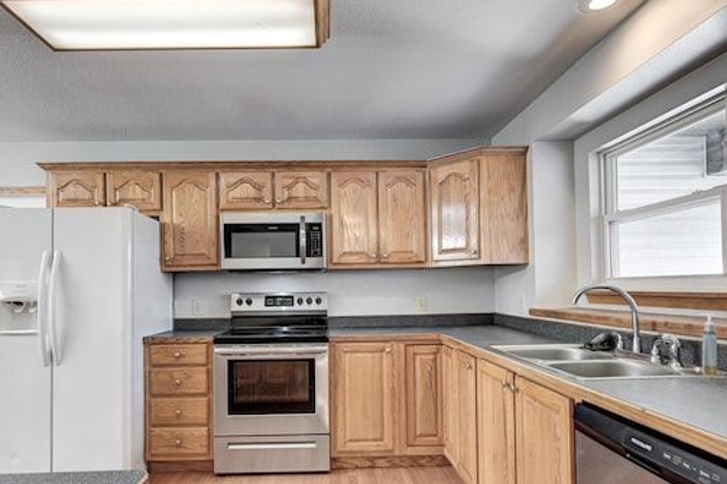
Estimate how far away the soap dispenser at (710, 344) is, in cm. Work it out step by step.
Edges: (709, 315), (709, 374)
Actual size ≈ 19.7 cm
Apparent size = 374 − 315 = 59 px
Focal length ≈ 440 px
Distance = focal length × actual size / apparent size = 440 × 19.7 / 59 = 146.9 cm
